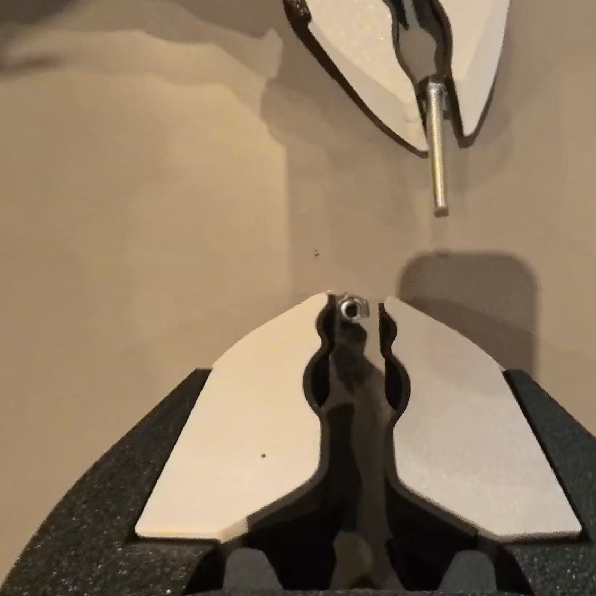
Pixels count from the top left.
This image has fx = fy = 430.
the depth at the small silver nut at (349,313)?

15.3cm or so.

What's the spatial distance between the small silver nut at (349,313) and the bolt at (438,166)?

Close to 5.9cm.

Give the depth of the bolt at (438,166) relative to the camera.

Around 14.6cm.

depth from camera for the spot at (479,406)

It's 7.9cm away.

